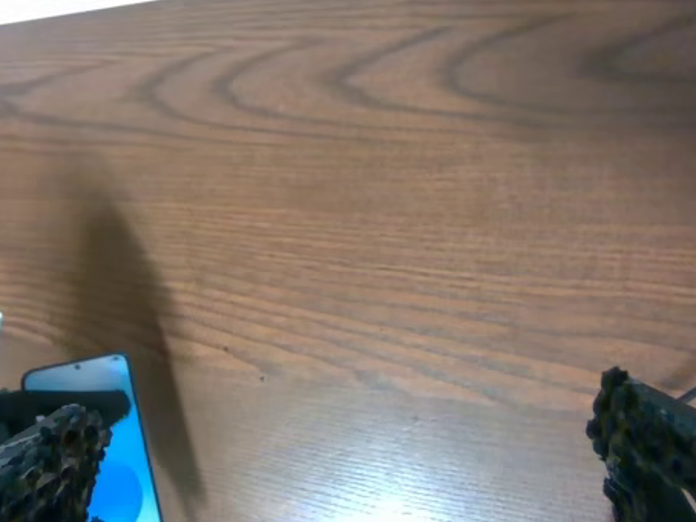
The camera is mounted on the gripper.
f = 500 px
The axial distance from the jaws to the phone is 21.8 centimetres.
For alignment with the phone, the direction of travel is left.
